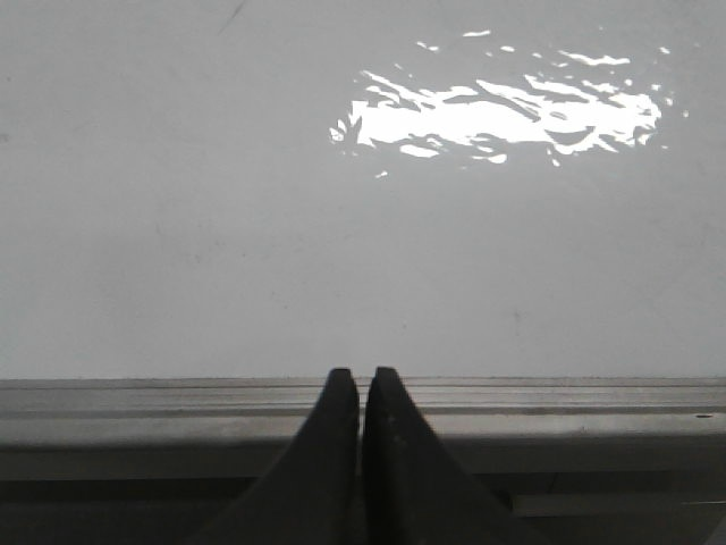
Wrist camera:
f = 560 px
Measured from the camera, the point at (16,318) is 18 centimeters away.
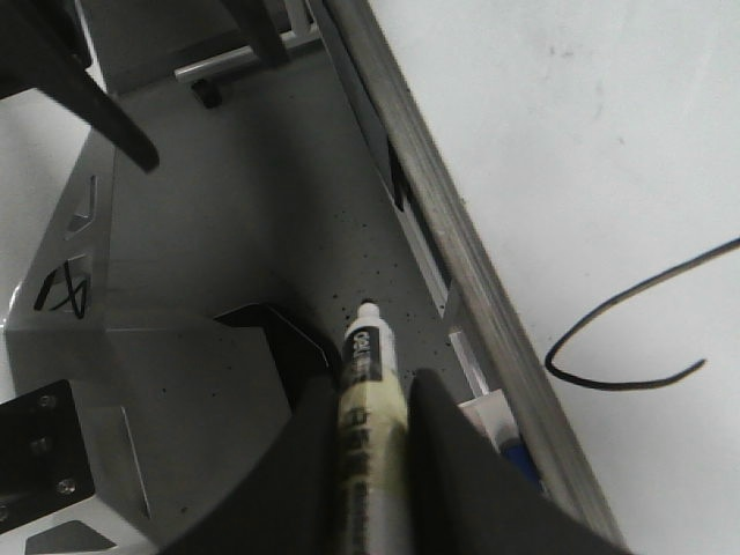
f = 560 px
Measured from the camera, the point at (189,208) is 128 centimeters away.
